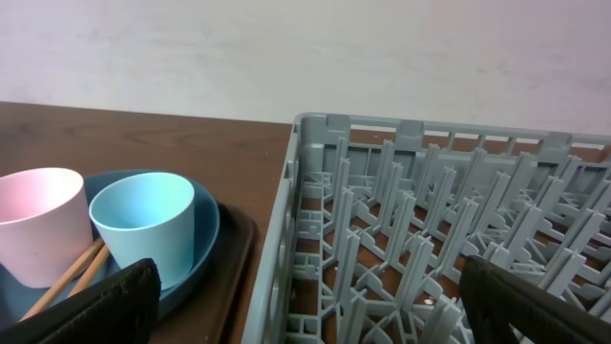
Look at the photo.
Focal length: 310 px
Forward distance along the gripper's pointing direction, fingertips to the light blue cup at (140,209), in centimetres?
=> 16.6 centimetres
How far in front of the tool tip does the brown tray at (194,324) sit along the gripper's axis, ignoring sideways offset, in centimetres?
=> 10.1 centimetres
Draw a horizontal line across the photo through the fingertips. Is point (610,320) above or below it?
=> below
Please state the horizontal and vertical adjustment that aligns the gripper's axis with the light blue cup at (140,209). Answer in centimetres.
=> left 14.7 centimetres, down 7.6 centimetres
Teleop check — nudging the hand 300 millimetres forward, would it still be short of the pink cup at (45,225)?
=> no
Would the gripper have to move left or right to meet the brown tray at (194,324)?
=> left
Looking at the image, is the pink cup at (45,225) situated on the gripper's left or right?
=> left
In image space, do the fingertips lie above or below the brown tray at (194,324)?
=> above
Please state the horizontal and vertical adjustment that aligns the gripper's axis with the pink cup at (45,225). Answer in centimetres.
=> left 19.1 centimetres, down 6.0 centimetres
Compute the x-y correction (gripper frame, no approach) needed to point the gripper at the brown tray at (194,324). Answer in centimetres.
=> left 8.7 centimetres, down 14.3 centimetres
